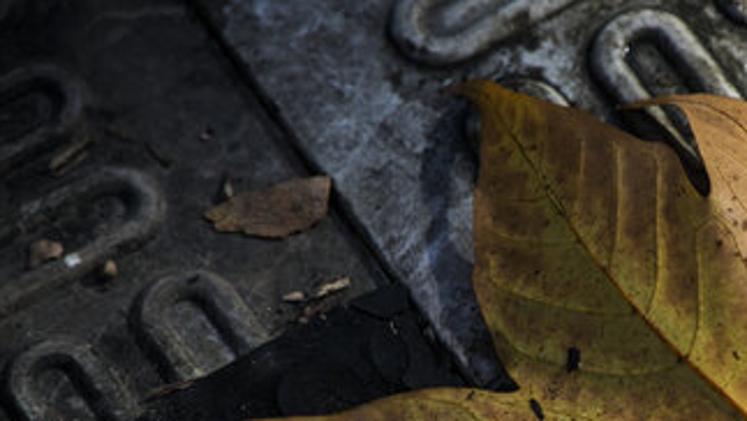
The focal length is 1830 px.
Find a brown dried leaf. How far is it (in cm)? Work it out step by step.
Pixel: (274, 209)
Edge pixels: (209, 220), (327, 197)
Span in the image = sqrt((327 - 209)^2 + (220 - 197)^2) = 120 px
Real span: about 2.5 cm
Depth = focal length * real span / span in the image = 1830 * 2.5 / 120 = 38.1 cm
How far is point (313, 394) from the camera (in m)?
0.360
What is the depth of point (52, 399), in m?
0.368
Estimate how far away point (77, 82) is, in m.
0.399
